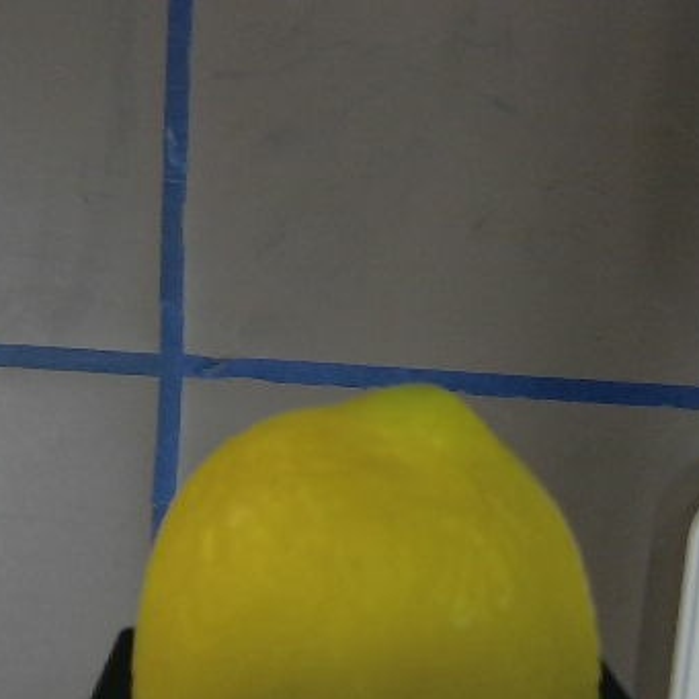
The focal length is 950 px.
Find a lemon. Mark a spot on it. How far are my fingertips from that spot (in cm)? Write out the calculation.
Where the fingertips would meet: at (342, 669), depth ≈ 16.0 cm
Lemon: at (365, 624), depth ≈ 11.3 cm
Ahead = object depth − fingertip depth = 11.3 − 16.0 = -4.7 cm
Right of the fingertips ≈ -0.1 cm
Down from the fingertips ≈ -2.2 cm
Total distance = √(ahead² + right² + down²) = √((-4.7)² + (-0.1)² + (-2.2)²) = 5.2 cm
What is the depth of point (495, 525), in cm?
11.9
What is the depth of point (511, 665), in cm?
11.5
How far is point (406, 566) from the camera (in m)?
0.114
